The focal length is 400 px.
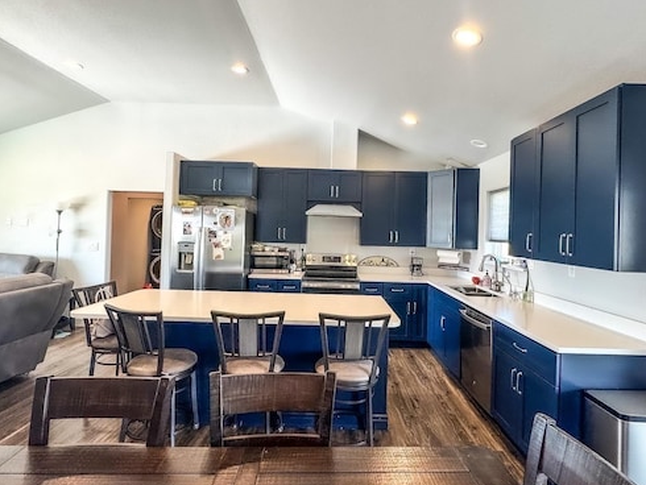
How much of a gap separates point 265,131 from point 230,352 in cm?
382

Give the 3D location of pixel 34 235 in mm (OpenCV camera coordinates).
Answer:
(-4098, -112, 5815)

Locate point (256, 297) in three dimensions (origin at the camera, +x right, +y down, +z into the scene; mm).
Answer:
(-534, 438, 3271)

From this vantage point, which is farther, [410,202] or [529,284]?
[410,202]

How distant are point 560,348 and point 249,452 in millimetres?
1699

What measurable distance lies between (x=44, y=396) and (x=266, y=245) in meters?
4.35

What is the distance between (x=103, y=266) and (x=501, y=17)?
5.60 metres

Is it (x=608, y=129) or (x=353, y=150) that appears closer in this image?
(x=608, y=129)

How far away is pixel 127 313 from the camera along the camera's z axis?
232 cm

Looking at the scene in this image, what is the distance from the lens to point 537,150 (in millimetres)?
2831

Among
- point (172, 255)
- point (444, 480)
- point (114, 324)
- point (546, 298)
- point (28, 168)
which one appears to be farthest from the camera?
point (28, 168)

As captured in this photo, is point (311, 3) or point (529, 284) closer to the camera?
point (311, 3)

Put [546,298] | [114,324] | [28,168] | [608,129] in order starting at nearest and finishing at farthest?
[608,129], [114,324], [546,298], [28,168]

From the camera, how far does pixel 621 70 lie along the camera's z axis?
81.5 inches

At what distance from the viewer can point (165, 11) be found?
10.4 feet

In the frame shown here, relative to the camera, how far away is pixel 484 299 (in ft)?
11.7

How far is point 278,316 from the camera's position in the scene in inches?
91.2

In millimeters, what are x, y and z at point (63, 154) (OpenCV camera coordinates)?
(-3685, -1257, 5766)

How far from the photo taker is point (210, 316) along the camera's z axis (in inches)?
102

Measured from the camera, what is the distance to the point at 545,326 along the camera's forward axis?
2.55 metres

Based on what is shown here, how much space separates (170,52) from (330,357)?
3.36 metres

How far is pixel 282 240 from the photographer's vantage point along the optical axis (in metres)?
5.39

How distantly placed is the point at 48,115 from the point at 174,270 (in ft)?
9.86
